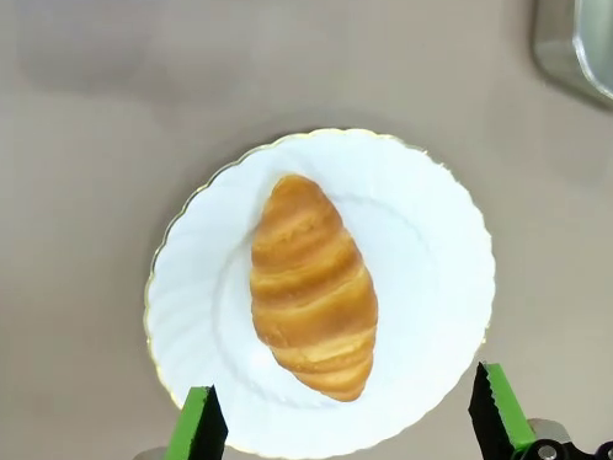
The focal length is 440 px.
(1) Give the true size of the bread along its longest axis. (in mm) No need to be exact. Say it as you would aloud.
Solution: one hundred twenty millimetres
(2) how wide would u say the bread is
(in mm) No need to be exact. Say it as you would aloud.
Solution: sixty-six millimetres
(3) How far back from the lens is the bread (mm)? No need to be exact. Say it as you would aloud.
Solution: two hundred twenty-two millimetres
